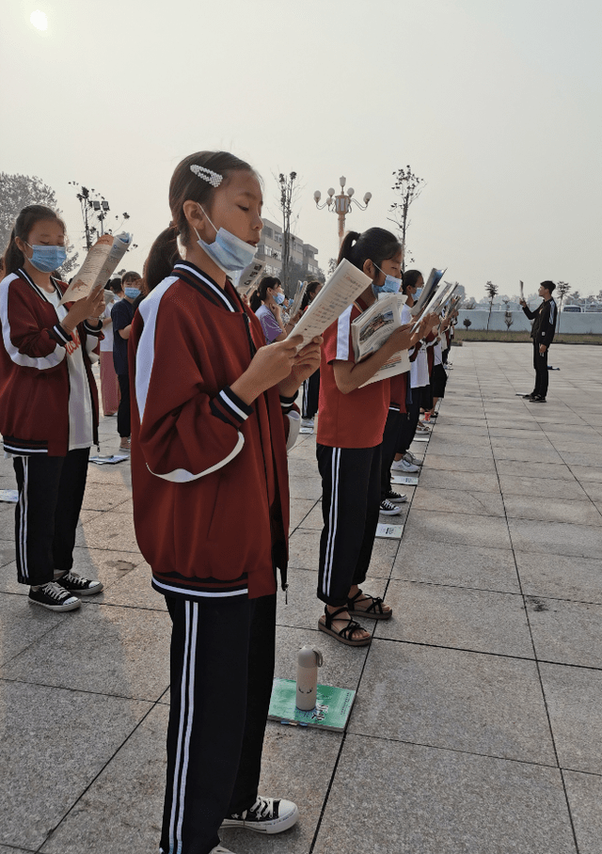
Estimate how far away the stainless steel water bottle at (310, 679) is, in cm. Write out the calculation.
Edge pixels: (310, 647), (306, 711)
True size ≈ 24.3 cm
Size in the image = √((310 − 306)² + (711 − 647)²) = 64 px
Focal length ≈ 670 px
Distance from the camera = focal length × true size / size in the image = 670 × 24.3 / 64 = 254.4 cm
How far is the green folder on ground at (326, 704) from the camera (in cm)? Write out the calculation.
Edge pixels: (270, 699), (350, 711)
True size ≈ 31.3 cm
Size in the image = √((350 − 270)² + (711 − 699)²) = 81 px
Distance from the camera = focal length × true size / size in the image = 670 × 31.3 / 81 = 258.9 cm
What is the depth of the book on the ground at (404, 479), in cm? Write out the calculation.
Edge pixels: (391, 479), (418, 481)
True size ≈ 25.9 cm
Size in the image = √((418 − 391)² + (481 − 479)²) = 27 px
Distance from the camera = focal length × true size / size in the image = 670 × 25.9 / 27 = 642.7 cm
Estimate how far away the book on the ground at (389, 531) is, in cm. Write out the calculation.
Edge pixels: (376, 529), (402, 532)
True size ≈ 19.2 cm
Size in the image = √((402 − 376)² + (532 − 529)²) = 26 px
Distance from the camera = focal length × true size / size in the image = 670 × 19.2 / 26 = 494.8 cm
